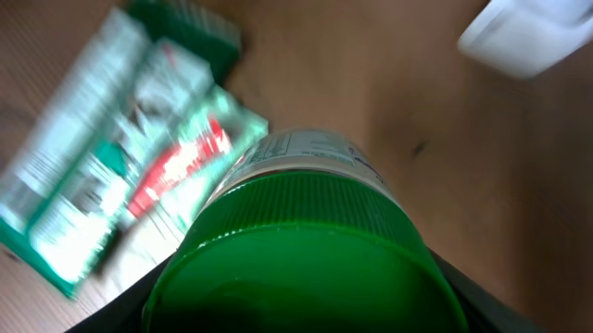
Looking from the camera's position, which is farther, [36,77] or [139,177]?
[36,77]

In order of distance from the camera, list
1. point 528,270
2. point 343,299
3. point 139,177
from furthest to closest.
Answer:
point 528,270 > point 139,177 > point 343,299

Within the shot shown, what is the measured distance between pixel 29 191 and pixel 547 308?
1.762 ft

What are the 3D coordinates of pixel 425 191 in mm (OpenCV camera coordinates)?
(137, 28, 311)

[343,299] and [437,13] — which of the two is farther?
[437,13]

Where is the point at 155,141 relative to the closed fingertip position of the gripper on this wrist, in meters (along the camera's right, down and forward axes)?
(-0.131, -0.058, 0.189)

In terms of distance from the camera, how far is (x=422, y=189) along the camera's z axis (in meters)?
0.311

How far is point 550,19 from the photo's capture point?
0.253 meters

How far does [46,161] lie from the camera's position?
30.1cm

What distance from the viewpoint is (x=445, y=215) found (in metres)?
0.310

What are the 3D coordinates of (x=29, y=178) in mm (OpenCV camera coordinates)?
(-268, 14, 301)

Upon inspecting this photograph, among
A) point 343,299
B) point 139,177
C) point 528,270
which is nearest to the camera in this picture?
point 343,299

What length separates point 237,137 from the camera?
297 mm

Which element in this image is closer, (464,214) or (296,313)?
(296,313)

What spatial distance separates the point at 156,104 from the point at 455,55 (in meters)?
0.313

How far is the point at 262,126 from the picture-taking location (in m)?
0.312

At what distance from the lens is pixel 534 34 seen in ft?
0.883

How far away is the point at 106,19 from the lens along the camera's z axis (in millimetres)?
322

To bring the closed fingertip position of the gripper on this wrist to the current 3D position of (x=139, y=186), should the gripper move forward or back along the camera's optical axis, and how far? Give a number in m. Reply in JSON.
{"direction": "forward", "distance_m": 0.188}

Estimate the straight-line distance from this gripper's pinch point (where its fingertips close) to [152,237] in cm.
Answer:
26.6

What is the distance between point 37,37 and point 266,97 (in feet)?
0.844

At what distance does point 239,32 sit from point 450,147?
25.5 cm

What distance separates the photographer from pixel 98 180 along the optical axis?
28.5 cm

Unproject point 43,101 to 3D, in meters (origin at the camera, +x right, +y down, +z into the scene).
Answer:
(-0.268, -0.068, 0.318)

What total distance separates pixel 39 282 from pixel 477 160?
475mm

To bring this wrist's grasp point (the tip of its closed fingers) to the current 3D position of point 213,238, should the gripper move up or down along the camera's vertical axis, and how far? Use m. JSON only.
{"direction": "up", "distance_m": 0.021}

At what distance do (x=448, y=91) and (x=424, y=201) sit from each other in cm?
12.0
